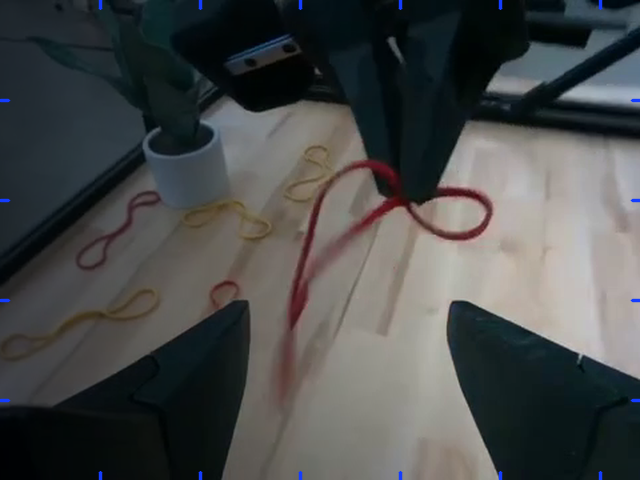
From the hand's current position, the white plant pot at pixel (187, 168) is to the left.
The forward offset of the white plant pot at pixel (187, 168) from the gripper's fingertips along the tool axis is 40.9 cm.
